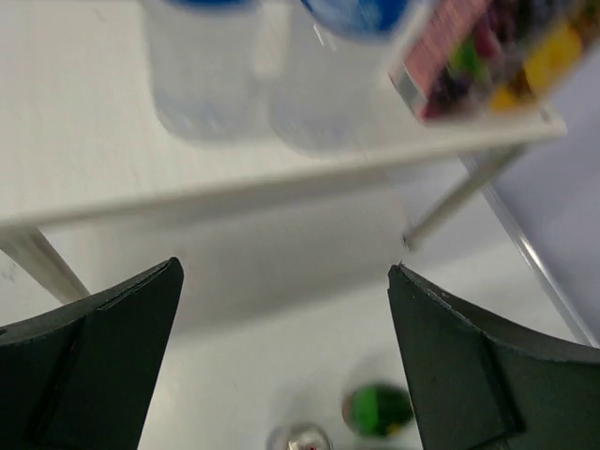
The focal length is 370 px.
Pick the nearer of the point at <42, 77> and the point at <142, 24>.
The point at <42, 77>
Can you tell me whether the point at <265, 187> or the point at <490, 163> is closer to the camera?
The point at <265, 187>
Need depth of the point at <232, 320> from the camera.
~0.540 metres
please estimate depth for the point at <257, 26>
~0.199 metres
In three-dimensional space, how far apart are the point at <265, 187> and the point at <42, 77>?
~0.167 metres
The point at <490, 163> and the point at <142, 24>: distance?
~0.377 metres
